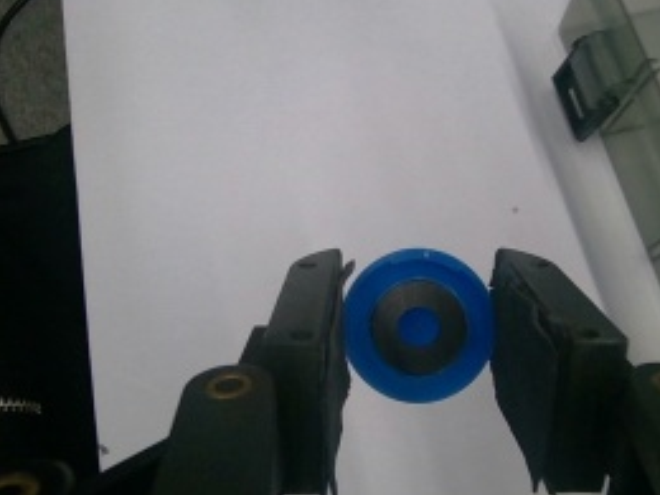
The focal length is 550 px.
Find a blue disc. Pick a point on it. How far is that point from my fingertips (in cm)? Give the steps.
Where the fingertips would meet: at (413, 291), depth ≈ 11.2 cm
Blue disc: at (417, 265), depth ≈ 8.9 cm
Forward = object depth - fingertip depth = 8.9 - 11.2 = -2.3 cm
Right of the fingertips ≈ -0.1 cm
Down from the fingertips ≈ -0.5 cm
Straight-line distance = √(forward² + right² + down²) = √((-2.3)² + (-0.1)² + (-0.5)²) = 2.4 cm
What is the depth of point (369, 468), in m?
0.171
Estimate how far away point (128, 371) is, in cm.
18.0
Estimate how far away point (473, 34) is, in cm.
21.5
